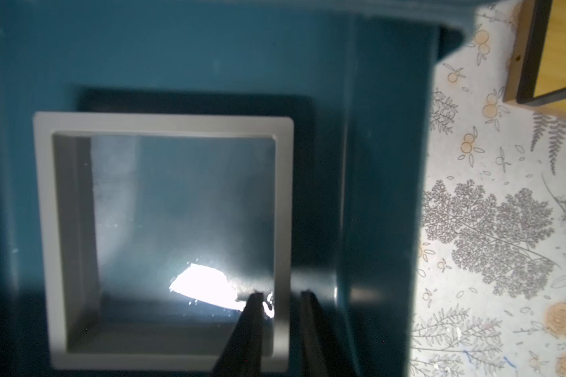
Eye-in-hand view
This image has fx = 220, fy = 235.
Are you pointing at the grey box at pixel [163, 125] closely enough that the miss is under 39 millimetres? no
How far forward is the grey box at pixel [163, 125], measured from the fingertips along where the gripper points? That'd be 0.8 inches.
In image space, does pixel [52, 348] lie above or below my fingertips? Pixel [52, 348] appears below the fingertips in the image.
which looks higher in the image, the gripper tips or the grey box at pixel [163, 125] In the image, the grey box at pixel [163, 125] appears higher than the gripper tips.
